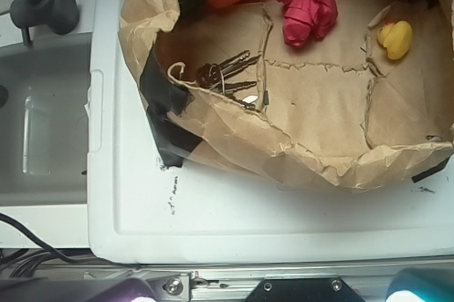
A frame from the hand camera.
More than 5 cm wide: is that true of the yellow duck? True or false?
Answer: False.
